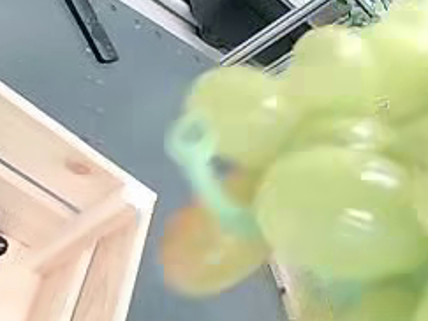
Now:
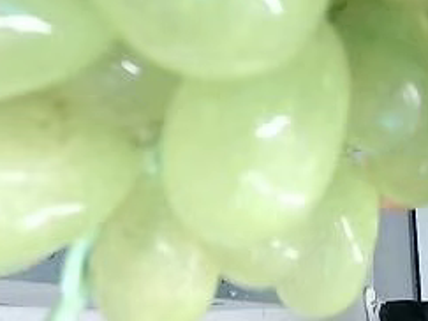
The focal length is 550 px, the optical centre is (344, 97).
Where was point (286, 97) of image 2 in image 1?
out of view
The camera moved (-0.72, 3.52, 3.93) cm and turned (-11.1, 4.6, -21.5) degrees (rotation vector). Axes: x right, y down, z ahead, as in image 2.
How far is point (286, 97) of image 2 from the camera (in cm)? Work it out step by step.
Same point in image 1: out of view, so can't triangulate
Estimated depth ≈ 7.5 cm
